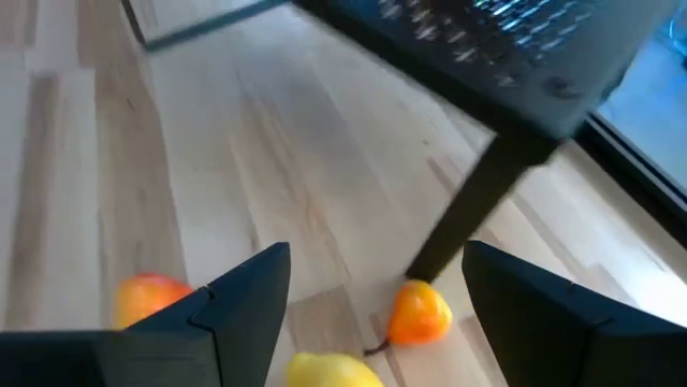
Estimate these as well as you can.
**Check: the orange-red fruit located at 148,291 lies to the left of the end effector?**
Yes.

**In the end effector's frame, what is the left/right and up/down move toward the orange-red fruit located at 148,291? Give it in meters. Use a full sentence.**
The sideways and vertical offset from the gripper's axis to the orange-red fruit located at 148,291 is 0.108 meters to the left and 0.047 meters down.

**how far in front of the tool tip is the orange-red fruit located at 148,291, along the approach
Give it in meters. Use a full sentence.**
In the pointing direction, the distance still to close between the jaws and the orange-red fruit located at 148,291 is 0.043 meters.

